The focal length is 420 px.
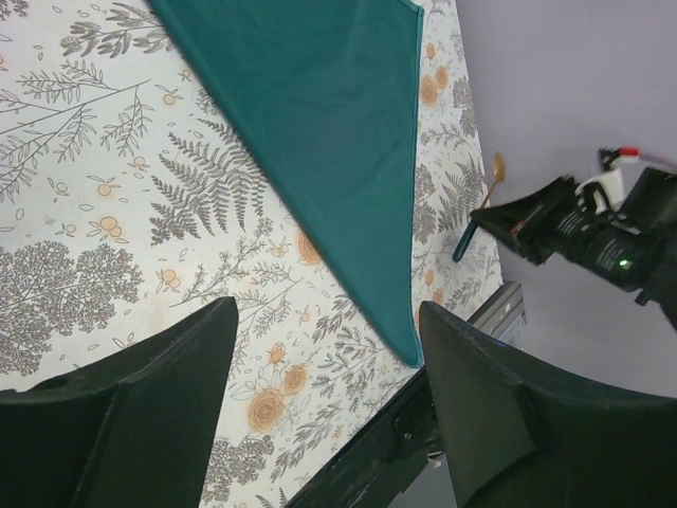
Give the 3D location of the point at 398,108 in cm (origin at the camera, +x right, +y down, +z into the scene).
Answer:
(8.3, -18.3, 50.8)

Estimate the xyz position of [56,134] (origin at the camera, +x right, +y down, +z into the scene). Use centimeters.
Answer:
(-18.4, -8.3, 27.6)

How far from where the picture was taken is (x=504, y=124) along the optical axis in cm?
65.0

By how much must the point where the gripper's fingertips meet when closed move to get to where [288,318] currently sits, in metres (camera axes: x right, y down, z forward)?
(-0.040, 0.042, 0.265)

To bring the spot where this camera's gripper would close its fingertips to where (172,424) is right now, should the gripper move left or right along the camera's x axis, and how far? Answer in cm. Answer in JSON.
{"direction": "left", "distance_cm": 3.4}

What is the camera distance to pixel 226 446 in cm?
37.4

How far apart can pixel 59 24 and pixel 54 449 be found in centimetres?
31.9

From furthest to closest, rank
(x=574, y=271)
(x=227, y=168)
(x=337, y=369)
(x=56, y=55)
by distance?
(x=574, y=271) > (x=337, y=369) > (x=227, y=168) > (x=56, y=55)

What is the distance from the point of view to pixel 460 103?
60.5 centimetres

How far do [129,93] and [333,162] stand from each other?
8.07 inches

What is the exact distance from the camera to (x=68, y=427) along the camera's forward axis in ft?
0.181

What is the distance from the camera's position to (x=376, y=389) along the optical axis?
0.510 m

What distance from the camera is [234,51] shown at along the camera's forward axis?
0.358m

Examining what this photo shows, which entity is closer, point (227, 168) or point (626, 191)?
point (227, 168)

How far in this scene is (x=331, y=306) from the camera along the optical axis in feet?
1.488

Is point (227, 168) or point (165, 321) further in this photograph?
point (227, 168)

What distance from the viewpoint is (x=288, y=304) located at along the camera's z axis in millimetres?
413

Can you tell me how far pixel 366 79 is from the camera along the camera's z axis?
18.46 inches

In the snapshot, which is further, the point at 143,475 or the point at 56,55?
the point at 56,55

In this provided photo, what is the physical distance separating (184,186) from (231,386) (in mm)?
181

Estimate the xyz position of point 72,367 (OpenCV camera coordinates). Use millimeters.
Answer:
(-181, 77, 288)

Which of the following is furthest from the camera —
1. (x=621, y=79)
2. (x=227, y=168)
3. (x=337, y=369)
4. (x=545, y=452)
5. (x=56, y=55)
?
(x=621, y=79)

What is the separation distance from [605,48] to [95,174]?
610 mm

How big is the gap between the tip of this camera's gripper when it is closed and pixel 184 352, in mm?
61

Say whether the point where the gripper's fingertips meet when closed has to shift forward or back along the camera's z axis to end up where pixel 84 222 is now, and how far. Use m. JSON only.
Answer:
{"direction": "forward", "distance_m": 0.140}

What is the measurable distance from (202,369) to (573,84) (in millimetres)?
646

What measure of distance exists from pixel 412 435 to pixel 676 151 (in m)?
0.500
